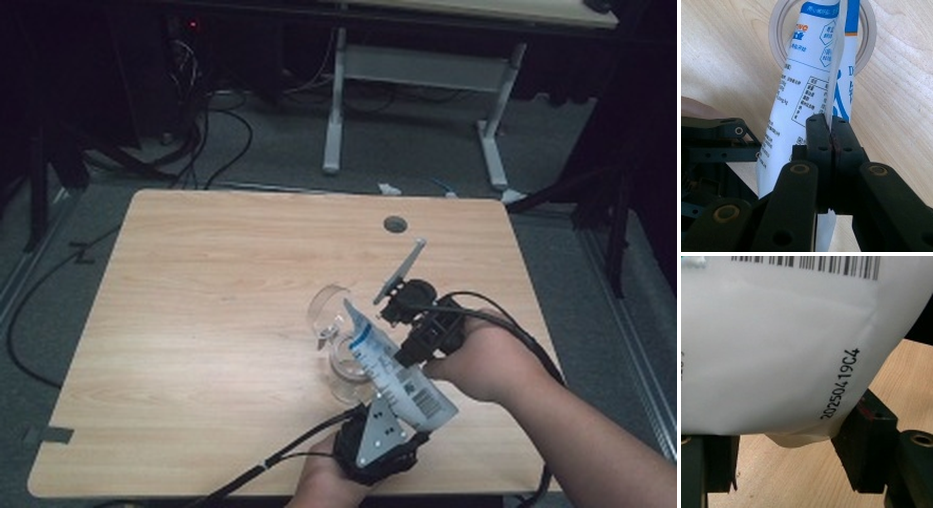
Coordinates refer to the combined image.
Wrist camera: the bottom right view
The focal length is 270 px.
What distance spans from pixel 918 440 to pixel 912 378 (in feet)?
0.74

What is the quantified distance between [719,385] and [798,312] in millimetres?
24

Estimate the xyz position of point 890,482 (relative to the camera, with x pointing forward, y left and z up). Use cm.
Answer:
(7.9, -2.2, -2.7)

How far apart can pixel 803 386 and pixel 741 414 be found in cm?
1.6

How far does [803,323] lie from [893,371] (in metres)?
0.25

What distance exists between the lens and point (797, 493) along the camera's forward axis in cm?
17.5

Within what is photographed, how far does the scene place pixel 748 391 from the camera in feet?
0.20

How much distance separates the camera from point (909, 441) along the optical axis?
7.5cm

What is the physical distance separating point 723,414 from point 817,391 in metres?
0.02

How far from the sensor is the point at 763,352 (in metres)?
0.06

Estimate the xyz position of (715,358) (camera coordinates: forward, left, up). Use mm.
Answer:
(58, 20, 5)

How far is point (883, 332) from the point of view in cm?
6.7

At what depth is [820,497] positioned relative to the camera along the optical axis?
17.5cm

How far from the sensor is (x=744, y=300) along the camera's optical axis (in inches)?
2.26

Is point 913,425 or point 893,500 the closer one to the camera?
point 893,500

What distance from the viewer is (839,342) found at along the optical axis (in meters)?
0.06

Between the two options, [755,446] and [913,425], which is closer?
[755,446]

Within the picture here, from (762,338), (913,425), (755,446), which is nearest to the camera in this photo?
(762,338)

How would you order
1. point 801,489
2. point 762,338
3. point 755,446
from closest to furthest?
point 762,338 < point 801,489 < point 755,446

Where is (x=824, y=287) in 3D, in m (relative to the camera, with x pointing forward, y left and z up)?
(0.061, -0.003, 0.021)

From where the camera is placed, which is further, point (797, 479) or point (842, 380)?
point (797, 479)

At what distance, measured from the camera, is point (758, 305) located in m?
0.06
